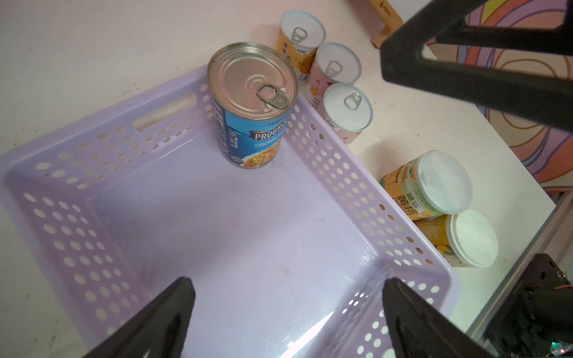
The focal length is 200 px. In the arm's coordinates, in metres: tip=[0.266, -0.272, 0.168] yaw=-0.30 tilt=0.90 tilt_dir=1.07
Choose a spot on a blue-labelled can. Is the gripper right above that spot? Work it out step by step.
Blue-labelled can: at (251, 105)
Where the gripper would land: (256, 276)
Gap right in the image ≈ -0.023 m
Gap up in the image ≈ 0.136 m
Image right, in the arm's axes = (cos(yaw), sin(yaw)) = (cos(-0.30), sin(-0.30)) = (0.955, -0.296)
Image up, in the arm's axes = (-sin(yaw), cos(yaw)) = (0.296, 0.955)
Move = gap right × image right + gap up × image up = -0.023 × (0.955, -0.296) + 0.136 × (0.296, 0.955) = (0.018, 0.137) m
Target = tip + move = (0.266, -0.272) + (0.018, 0.137) = (0.284, -0.135) m
Length of the move = √(0.018² + 0.137²) = 0.138 m
Lined up (within 0.02 m)? 0.138 ≥ 0.02, so no
